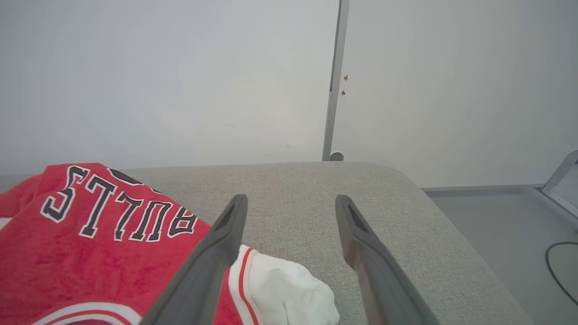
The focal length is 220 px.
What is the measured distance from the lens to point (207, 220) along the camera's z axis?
0.955ft

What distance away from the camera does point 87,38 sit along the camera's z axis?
416 millimetres

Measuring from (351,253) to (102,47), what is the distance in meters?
0.58

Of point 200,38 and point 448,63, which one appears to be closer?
point 200,38

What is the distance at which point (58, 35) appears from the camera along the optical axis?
0.41m

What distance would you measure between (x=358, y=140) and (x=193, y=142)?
0.47 metres

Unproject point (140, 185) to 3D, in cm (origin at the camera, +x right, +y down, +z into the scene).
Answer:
(-18.2, 2.8, 27.5)

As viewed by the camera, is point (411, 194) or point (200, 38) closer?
point (411, 194)

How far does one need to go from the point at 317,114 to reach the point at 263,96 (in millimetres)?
138

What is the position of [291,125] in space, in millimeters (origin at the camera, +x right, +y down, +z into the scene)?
(7, -92, 568)

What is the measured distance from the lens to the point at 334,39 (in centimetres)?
46.8

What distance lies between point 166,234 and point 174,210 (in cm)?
3.4

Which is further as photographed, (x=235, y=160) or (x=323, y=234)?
(x=235, y=160)

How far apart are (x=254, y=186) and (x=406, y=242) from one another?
227mm

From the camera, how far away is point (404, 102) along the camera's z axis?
2.063 feet

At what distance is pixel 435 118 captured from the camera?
0.66m

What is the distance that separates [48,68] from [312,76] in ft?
1.82

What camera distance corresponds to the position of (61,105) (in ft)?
1.58

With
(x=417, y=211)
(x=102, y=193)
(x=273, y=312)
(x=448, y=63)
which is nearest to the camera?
(x=273, y=312)

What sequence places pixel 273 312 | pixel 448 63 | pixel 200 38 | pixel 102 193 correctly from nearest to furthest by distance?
pixel 273 312, pixel 102 193, pixel 200 38, pixel 448 63

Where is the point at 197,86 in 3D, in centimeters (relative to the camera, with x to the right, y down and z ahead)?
(-20.0, -16.7, 49.4)

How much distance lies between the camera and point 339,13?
1.463 ft

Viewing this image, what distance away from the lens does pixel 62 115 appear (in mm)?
495
